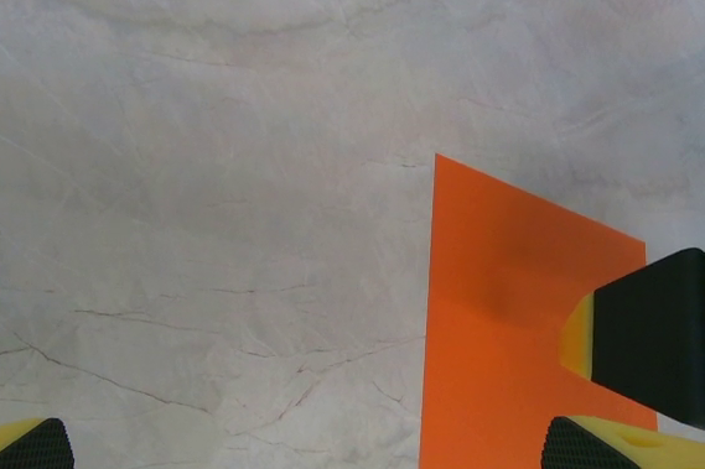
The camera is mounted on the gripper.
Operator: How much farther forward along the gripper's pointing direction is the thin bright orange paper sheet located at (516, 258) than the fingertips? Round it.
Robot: Around 16 cm forward.
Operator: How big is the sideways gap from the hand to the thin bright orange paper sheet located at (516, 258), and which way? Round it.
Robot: Should be 11 cm to the right.
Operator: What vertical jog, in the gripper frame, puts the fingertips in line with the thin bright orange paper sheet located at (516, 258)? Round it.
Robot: You'd move 4 cm down.
